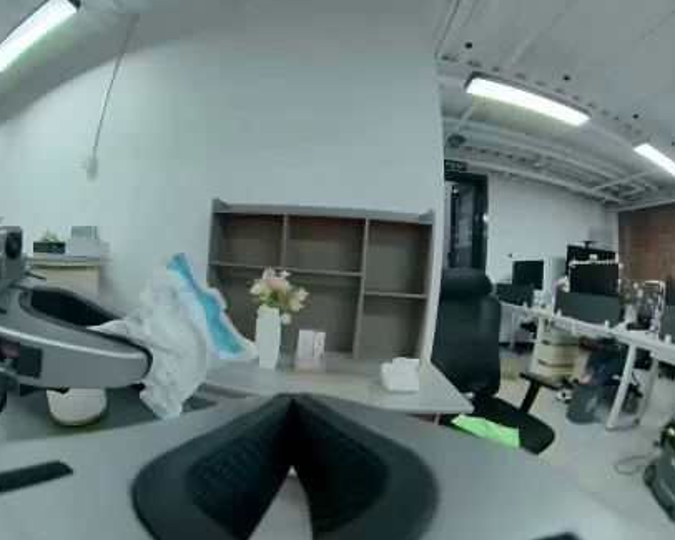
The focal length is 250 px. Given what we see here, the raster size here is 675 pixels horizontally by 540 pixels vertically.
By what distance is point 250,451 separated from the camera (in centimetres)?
6.6

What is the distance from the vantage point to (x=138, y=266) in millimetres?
1036

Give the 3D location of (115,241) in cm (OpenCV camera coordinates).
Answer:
(-119.3, -16.2, 103.5)

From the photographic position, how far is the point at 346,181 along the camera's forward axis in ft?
3.443

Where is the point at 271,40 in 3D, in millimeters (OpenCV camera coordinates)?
(-296, -1225, 1025)

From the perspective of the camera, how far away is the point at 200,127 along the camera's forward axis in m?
1.028

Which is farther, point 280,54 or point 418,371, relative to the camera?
point 280,54

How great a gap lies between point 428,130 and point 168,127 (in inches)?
51.02

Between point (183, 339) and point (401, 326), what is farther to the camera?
point (401, 326)

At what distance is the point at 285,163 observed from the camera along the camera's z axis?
3.414ft

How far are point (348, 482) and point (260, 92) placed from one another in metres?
1.391

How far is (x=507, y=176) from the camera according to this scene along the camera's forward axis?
12.356 feet

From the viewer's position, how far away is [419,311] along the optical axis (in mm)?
1008

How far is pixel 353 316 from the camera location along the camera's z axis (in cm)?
105.7

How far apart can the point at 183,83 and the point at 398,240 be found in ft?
4.587

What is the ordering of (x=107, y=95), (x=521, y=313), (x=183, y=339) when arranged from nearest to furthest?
(x=183, y=339), (x=107, y=95), (x=521, y=313)

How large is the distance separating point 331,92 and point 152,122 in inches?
38.69

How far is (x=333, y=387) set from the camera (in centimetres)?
70.7

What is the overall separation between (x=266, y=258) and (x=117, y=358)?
3.161ft

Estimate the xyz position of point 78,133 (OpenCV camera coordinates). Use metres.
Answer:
(-1.695, -0.959, 1.022)

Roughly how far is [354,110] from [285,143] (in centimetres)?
35.5

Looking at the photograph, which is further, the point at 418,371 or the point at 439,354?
the point at 439,354

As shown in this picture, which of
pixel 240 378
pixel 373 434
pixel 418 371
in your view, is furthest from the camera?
pixel 418 371
